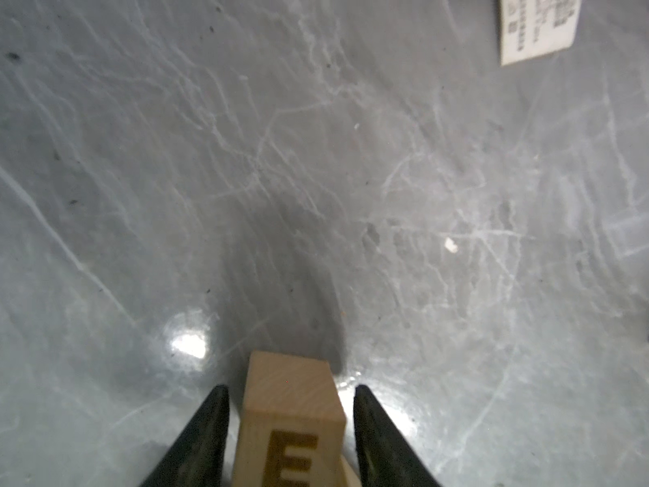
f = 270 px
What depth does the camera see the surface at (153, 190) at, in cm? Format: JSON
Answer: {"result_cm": 8.6}
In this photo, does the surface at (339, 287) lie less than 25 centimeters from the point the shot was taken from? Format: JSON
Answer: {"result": true}
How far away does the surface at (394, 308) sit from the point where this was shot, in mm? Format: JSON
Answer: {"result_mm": 106}
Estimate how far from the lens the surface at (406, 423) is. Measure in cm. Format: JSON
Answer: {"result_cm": 11.2}
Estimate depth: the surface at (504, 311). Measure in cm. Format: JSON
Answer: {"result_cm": 11.3}
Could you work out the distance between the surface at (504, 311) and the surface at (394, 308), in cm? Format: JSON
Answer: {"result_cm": 4.4}
